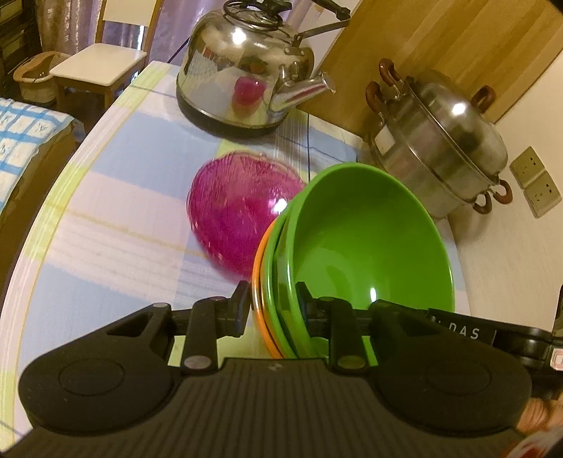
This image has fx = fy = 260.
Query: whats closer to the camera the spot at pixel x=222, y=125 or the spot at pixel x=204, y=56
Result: the spot at pixel x=204, y=56
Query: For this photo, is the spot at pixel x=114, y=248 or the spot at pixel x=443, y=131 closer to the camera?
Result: the spot at pixel x=114, y=248
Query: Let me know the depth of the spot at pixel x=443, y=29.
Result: approximately 0.351 meters
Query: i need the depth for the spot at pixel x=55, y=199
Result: approximately 0.257 meters
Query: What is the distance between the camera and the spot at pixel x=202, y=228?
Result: approximately 0.290 meters
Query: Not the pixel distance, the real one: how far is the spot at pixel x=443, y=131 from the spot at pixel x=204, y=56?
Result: approximately 0.392 meters
